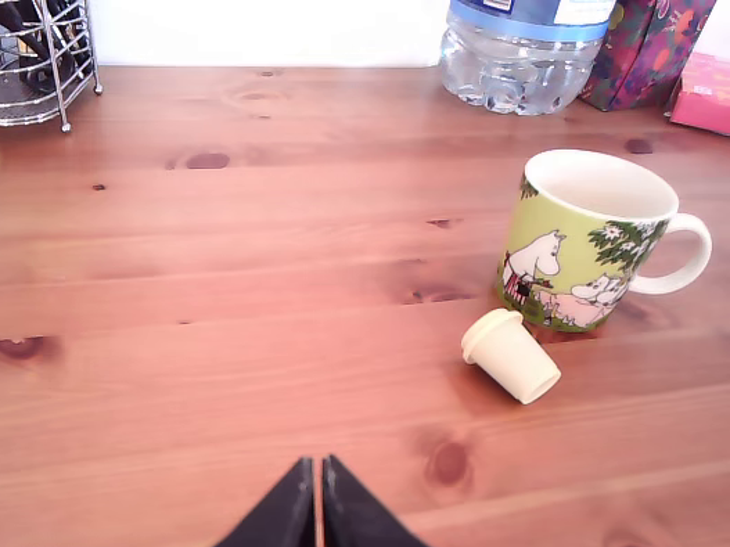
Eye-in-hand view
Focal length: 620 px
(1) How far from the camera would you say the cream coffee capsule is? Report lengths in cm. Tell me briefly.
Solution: Maybe 31.9cm.
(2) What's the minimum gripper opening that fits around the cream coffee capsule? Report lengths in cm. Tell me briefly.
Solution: 2.9cm or so.
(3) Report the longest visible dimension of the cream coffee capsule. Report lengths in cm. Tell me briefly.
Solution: 4.9cm.
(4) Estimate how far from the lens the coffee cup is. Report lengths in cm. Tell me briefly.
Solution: Somewhere near 32.8cm.
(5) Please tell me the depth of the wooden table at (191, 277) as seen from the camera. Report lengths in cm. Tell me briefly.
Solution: Roughly 38.6cm.
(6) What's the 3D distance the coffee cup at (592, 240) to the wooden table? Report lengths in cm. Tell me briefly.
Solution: About 22.6cm, straight-line.
